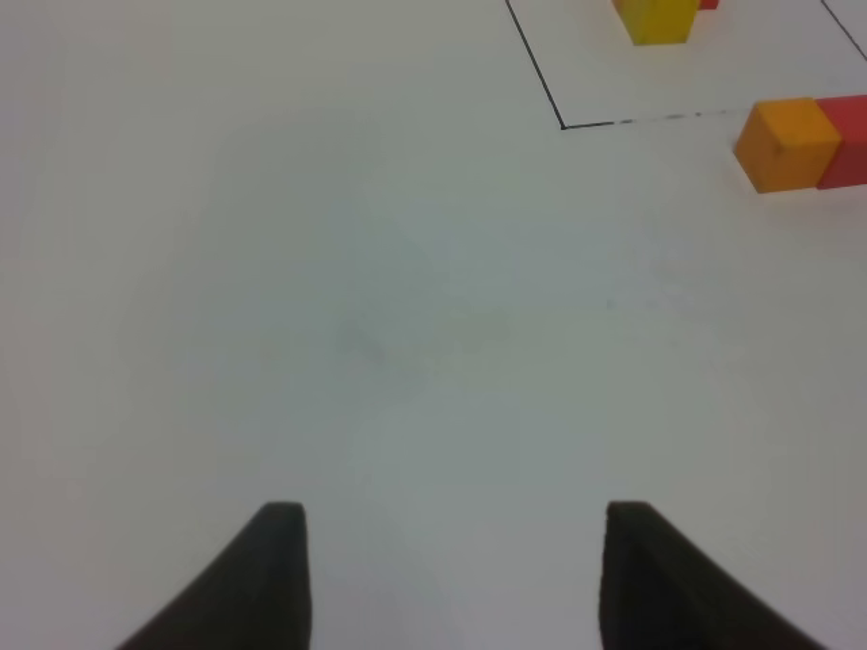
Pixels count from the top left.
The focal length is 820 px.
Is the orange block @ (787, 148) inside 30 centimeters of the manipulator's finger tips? No.
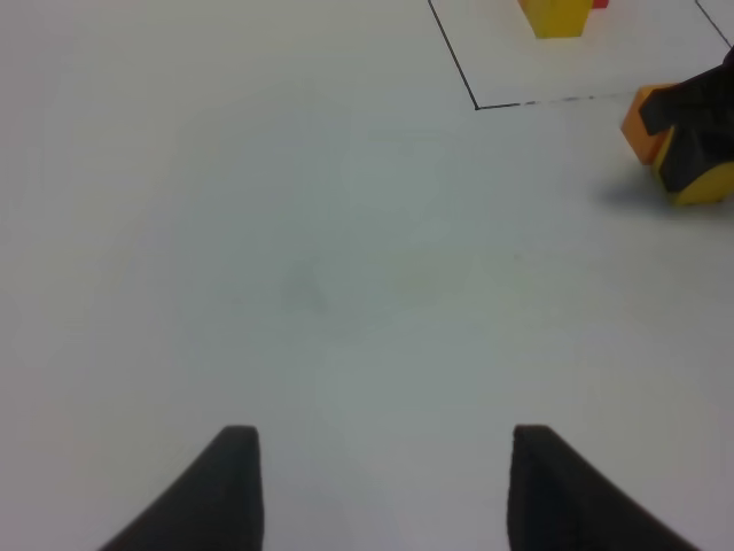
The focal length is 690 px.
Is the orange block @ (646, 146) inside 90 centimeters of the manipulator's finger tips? Yes.
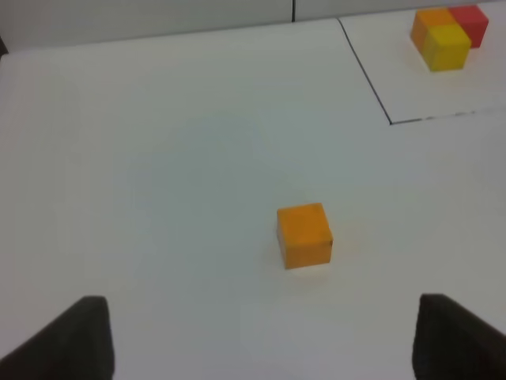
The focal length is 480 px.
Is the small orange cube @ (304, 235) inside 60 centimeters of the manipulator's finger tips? Yes.
